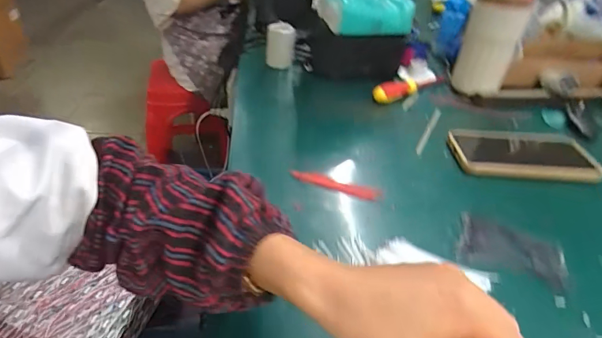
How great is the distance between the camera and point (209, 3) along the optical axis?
43.39 inches

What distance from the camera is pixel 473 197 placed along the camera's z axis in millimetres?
444

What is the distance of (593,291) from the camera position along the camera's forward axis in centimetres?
36.1

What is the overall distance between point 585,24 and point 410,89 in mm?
320

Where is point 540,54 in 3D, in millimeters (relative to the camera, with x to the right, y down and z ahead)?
(407, -197, 693)

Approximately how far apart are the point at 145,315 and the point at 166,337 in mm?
54

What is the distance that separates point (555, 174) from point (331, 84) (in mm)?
342

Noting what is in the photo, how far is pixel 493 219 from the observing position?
1.369ft

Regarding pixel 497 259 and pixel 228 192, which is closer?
pixel 228 192

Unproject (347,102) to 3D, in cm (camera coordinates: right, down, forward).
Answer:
(7.6, -11.0, 64.6)

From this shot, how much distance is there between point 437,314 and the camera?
19.6 cm

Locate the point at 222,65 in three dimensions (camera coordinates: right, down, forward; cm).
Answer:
(-23.2, -30.3, 112.6)

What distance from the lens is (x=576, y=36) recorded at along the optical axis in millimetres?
683

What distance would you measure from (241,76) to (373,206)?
1.309 ft

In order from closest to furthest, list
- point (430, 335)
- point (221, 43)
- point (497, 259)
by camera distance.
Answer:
point (430, 335), point (497, 259), point (221, 43)

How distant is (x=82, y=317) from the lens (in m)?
0.560

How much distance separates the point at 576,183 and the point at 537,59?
0.298 meters

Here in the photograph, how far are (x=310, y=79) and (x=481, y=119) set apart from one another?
0.891 ft

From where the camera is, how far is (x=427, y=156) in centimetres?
50.0

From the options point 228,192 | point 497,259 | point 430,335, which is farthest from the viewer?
point 497,259

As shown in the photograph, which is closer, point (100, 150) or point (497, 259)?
point (100, 150)

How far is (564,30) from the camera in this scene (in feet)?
2.249
